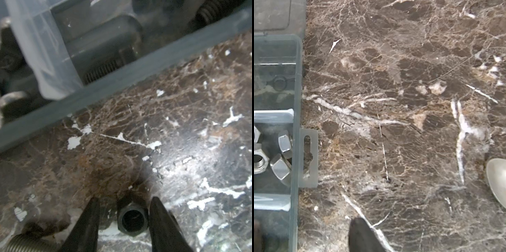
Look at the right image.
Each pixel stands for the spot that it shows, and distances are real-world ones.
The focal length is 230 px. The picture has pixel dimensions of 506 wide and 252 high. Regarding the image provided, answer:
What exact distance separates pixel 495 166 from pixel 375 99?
0.363ft

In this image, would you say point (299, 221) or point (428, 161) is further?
point (428, 161)

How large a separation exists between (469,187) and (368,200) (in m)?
0.09

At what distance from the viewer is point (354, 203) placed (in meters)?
0.22

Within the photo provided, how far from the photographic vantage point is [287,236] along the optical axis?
0.20m

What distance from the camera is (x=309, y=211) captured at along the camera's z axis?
21.4 centimetres

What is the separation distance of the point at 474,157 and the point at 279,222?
185 millimetres

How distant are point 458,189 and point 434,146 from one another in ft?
0.12

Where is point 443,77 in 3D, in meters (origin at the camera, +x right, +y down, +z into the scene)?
(0.058, -0.046, 0.255)

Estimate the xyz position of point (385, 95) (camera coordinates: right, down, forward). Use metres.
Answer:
(0.004, -0.029, 0.242)

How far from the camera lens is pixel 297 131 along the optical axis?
0.575 ft

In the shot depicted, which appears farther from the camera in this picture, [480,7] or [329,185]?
[480,7]

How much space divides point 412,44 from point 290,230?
0.654 feet

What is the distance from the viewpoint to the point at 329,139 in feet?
0.74

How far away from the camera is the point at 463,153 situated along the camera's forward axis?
248 millimetres

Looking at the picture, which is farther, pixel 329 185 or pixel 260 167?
pixel 329 185

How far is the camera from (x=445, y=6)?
0.27 metres

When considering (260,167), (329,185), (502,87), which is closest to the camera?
(260,167)

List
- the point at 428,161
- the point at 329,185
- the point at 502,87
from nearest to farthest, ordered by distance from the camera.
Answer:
the point at 329,185 < the point at 428,161 < the point at 502,87

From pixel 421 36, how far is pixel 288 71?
0.14 metres

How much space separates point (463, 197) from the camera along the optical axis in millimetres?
242

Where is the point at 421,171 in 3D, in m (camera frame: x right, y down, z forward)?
(0.033, 0.037, 0.238)

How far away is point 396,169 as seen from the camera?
0.768 ft
